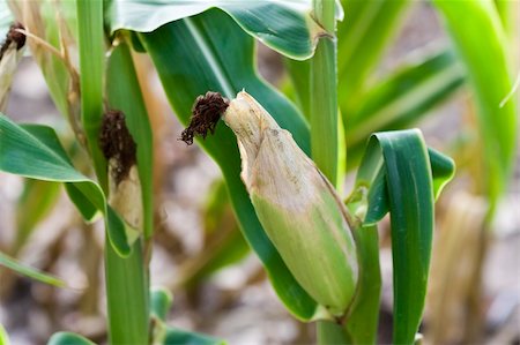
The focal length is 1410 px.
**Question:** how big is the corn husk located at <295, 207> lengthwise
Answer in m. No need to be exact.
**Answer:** 0.20 meters, roughly.

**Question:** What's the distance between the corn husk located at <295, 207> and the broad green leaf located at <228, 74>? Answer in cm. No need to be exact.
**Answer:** It's about 18 centimeters.

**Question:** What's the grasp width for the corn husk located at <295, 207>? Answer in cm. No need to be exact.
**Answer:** Just about 7 centimeters.

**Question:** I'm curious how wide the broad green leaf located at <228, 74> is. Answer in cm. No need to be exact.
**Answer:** About 9 centimeters.

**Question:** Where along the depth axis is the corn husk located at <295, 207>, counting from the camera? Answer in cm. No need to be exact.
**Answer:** Depth: 120 centimeters.

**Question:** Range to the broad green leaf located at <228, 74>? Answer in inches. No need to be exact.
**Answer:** 52 inches.

